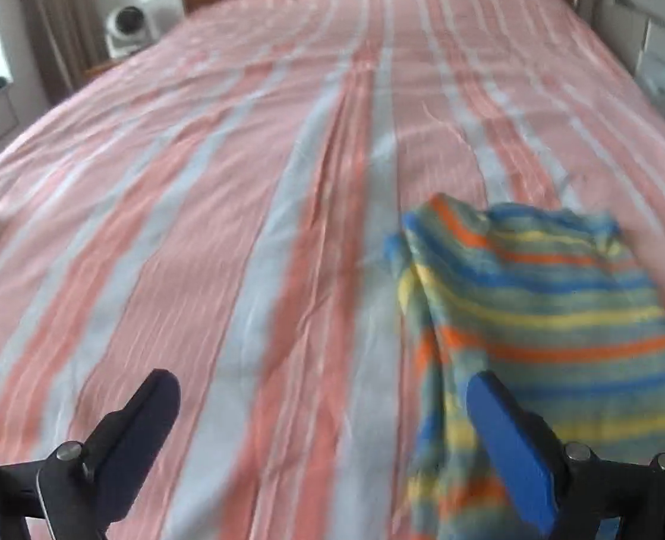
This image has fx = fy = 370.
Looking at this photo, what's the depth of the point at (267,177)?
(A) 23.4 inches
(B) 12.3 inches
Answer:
B
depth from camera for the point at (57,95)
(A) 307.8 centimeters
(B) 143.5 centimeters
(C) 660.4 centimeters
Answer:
B
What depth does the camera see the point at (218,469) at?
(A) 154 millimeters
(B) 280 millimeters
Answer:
A
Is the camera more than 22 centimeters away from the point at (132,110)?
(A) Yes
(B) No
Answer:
A
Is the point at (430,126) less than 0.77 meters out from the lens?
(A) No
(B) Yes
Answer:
B
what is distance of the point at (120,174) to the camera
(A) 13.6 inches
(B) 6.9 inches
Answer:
A
